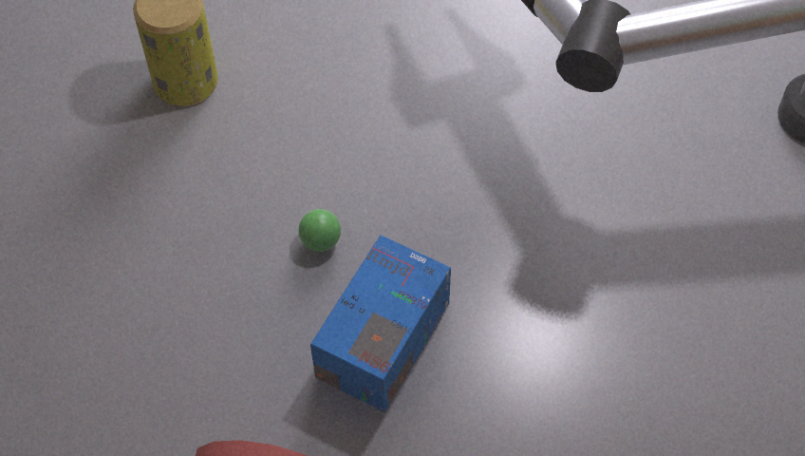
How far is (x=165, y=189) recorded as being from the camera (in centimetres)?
130.8

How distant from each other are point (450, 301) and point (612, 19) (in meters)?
0.30

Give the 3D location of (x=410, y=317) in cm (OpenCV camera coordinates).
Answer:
(0.7, 7.7, 115.7)

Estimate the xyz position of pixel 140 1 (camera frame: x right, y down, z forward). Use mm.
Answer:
(-248, -214, 1271)

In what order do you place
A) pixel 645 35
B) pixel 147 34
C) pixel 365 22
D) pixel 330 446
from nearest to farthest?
pixel 645 35
pixel 330 446
pixel 147 34
pixel 365 22

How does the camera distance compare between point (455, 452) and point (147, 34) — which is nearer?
point (455, 452)

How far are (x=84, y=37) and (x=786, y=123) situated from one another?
2.363ft

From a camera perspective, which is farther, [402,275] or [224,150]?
[224,150]

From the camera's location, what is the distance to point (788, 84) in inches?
52.34

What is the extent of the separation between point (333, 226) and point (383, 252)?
0.250 feet

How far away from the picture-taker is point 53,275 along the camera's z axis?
4.132 feet

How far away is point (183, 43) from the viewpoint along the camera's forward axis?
50.14 inches

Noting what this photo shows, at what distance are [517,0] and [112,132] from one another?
44.5cm

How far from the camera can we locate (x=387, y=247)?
119.3cm

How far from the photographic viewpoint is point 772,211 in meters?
1.29

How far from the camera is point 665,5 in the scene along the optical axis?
142.2cm

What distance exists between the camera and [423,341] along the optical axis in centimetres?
120.9

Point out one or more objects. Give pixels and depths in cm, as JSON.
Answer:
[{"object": "box", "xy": [381, 323], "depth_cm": 115.4}, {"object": "can", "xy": [177, 49], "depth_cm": 127.8}]
